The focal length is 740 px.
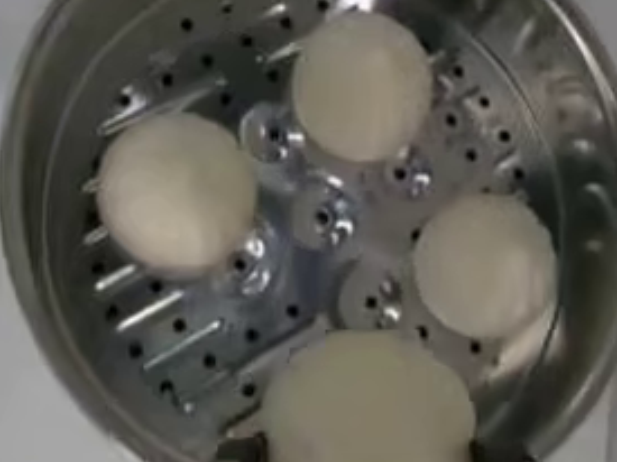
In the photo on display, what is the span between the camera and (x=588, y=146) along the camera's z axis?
1.240 feet

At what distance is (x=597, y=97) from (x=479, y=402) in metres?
0.166

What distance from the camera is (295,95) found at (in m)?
0.389

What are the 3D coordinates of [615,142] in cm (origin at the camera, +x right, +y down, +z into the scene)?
(14.9, -4.3, 35.4)

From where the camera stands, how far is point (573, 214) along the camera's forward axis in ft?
1.322

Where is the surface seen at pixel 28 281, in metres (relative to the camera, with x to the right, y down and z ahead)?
(-0.111, 0.020, 0.294)

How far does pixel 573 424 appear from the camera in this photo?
31.5 cm

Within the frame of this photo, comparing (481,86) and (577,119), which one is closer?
(577,119)

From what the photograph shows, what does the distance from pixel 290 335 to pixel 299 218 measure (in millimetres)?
62

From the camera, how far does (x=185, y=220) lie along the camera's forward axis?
343 mm

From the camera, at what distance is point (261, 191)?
0.391 meters

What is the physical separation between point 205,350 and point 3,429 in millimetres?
196

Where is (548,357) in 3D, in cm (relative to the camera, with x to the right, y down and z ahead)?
(12.1, 6.4, 36.4)

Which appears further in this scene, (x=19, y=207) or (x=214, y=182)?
(x=214, y=182)

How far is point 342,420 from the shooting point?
223mm

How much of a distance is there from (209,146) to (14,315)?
22.9 cm

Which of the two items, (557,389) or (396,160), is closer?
(557,389)

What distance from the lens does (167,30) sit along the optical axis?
399mm

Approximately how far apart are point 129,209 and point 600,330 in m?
0.226

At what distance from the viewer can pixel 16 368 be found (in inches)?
19.20

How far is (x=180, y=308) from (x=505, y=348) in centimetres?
17.3

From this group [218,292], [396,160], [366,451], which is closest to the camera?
[366,451]

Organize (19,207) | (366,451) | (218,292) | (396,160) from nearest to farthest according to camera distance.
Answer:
(366,451), (19,207), (218,292), (396,160)
